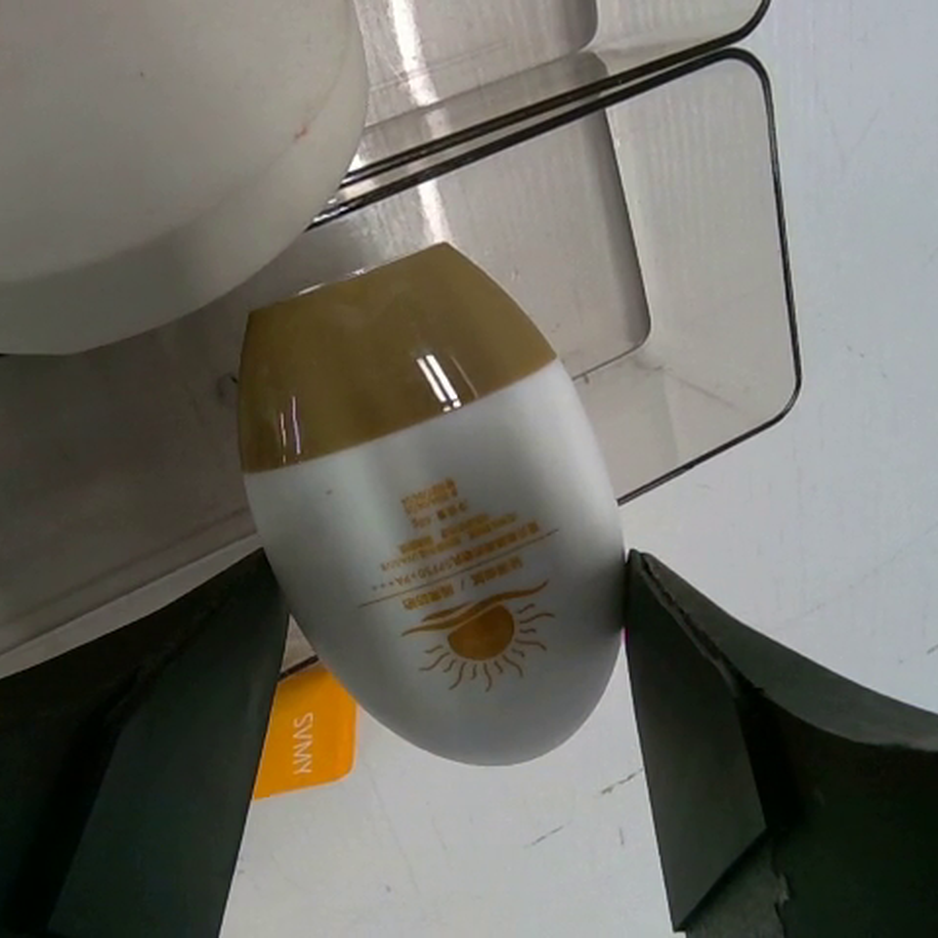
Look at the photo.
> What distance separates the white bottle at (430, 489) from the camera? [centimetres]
11.6 cm
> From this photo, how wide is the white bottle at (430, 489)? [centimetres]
5.7 cm
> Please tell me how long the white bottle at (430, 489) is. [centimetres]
9.0 cm
